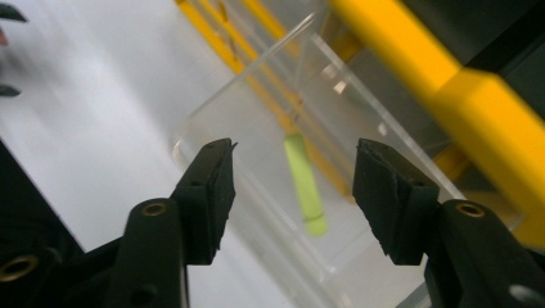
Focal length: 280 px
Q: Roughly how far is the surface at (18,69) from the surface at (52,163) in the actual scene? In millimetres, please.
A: 152 millimetres
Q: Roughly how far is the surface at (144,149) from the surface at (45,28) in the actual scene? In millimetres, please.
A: 243 millimetres
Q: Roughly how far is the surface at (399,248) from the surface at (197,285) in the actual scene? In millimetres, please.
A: 378 millimetres
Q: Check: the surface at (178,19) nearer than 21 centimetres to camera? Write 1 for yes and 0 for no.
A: 0
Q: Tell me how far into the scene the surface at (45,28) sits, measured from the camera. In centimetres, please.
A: 42.3 centimetres
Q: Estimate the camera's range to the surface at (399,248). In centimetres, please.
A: 7.8 centimetres
